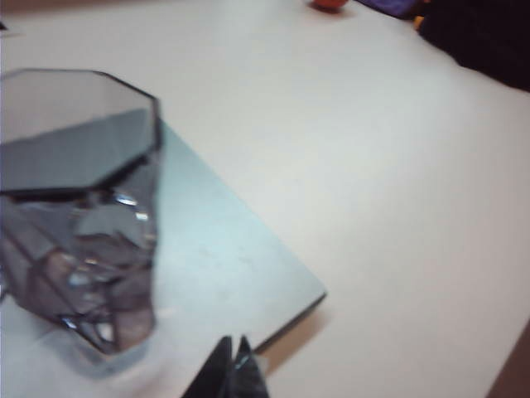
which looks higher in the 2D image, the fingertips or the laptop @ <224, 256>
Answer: The laptop @ <224, 256>.
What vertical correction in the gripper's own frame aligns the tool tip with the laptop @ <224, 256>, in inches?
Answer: 2.7 inches down.
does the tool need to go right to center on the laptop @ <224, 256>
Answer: No.
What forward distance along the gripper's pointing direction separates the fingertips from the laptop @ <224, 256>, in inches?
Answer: 5.0 inches.
